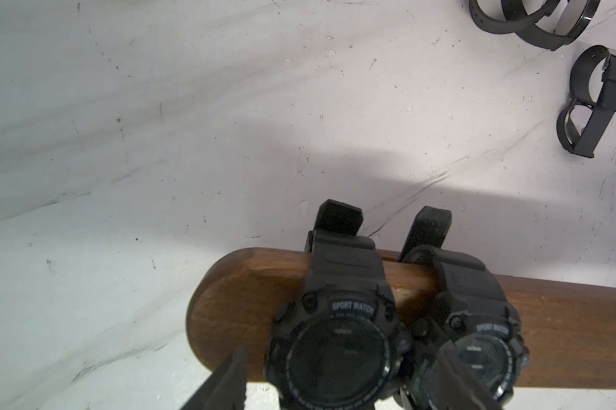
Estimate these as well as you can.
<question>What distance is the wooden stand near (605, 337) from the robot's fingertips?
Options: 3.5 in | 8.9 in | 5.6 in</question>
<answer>5.6 in</answer>
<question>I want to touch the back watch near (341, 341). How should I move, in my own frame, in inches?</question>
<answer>Left: 0.1 in; up: 0.2 in; forward: 0.3 in</answer>
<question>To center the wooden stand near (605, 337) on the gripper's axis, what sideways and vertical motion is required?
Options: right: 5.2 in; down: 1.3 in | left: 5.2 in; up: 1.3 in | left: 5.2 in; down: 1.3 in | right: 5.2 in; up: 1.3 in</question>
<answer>right: 5.2 in; down: 1.3 in</answer>
